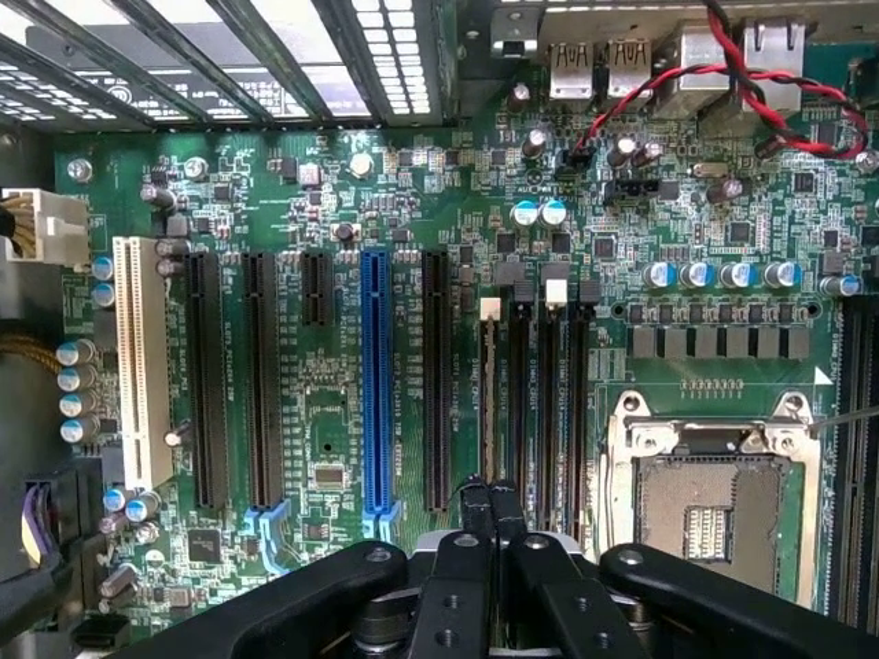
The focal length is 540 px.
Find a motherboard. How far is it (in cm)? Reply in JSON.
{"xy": [339, 323], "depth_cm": 19.1}
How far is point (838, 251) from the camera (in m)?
0.181
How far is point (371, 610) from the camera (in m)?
0.095
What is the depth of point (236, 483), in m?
0.195
